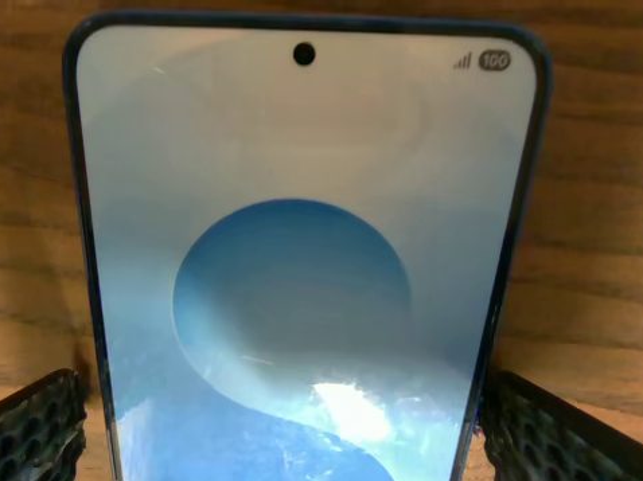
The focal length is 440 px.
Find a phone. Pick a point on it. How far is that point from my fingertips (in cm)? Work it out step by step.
Where the fingertips would meet: at (274, 397), depth ≈ 9.5 cm
Phone: at (304, 147), depth ≈ 7.0 cm
Forward = object depth - fingertip depth = 7.0 - 9.5 = -2.5 cm
Right of the fingertips ≈ 0.5 cm
Down from the fingertips ≈ -4.9 cm
Total distance = √(forward² + right² + down²) = √((-2.5)² + 0.5² + (-4.9)²) = 5.5 cm
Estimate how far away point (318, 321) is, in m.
0.08
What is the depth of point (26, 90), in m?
0.08
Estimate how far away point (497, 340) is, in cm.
9.1
